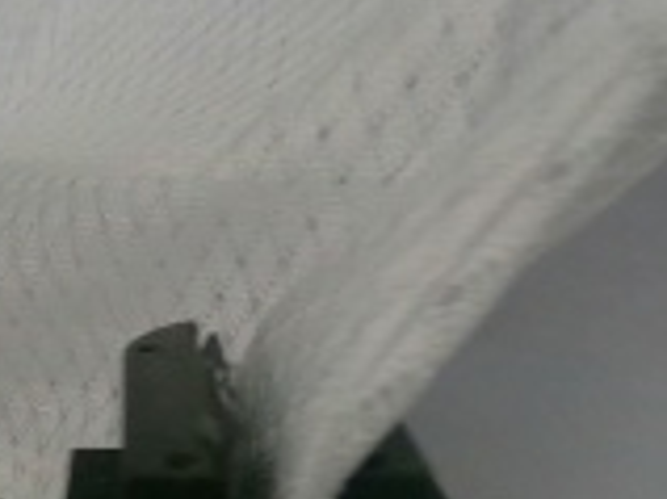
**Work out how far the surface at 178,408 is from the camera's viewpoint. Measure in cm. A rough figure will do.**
9 centimeters

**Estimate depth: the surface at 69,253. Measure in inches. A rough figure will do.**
7 inches

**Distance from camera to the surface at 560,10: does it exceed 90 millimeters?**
yes

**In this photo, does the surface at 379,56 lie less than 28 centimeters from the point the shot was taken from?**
yes

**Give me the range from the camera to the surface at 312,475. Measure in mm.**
84 millimeters

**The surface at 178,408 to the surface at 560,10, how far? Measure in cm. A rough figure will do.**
8 centimeters

